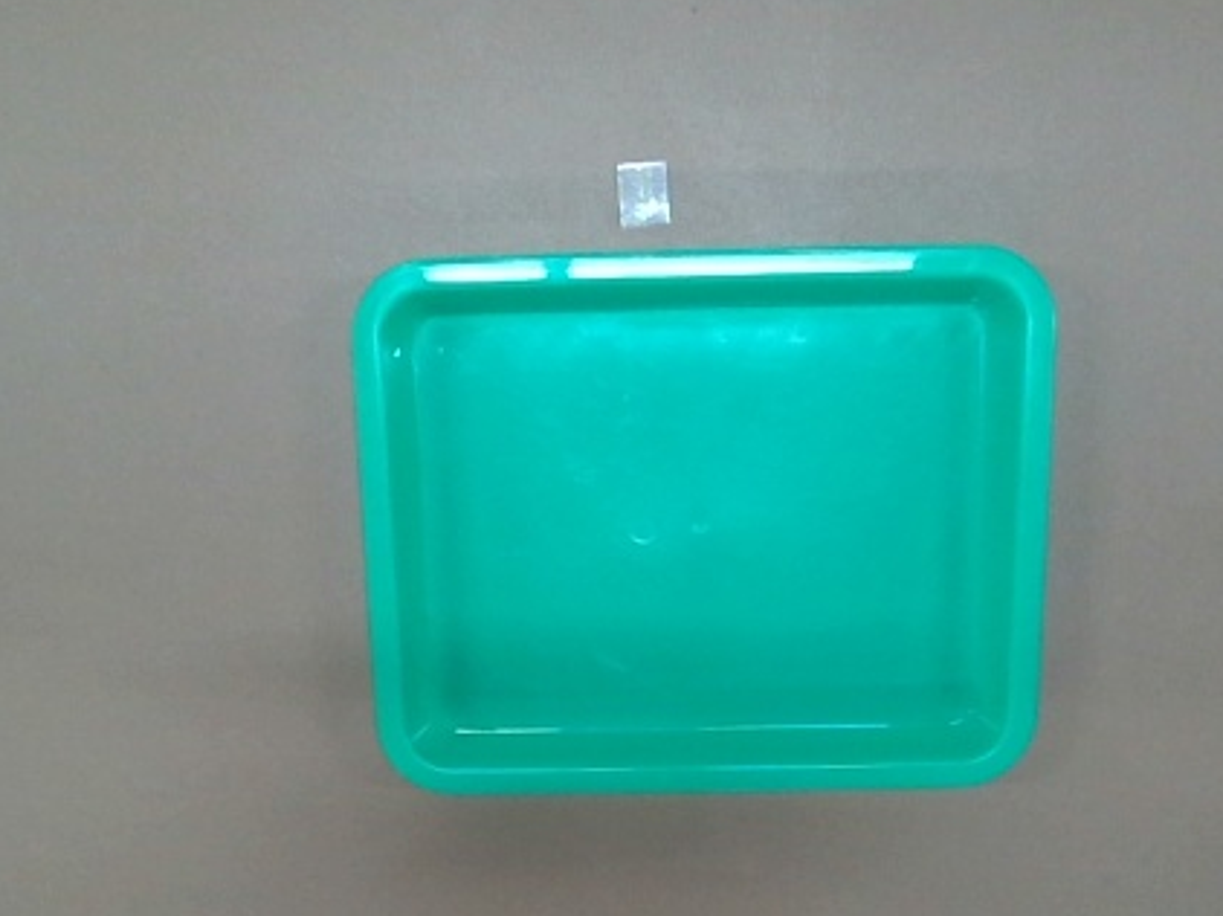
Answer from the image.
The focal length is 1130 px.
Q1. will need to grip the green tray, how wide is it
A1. 33.3 cm

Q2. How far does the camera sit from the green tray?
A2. 57.8 cm

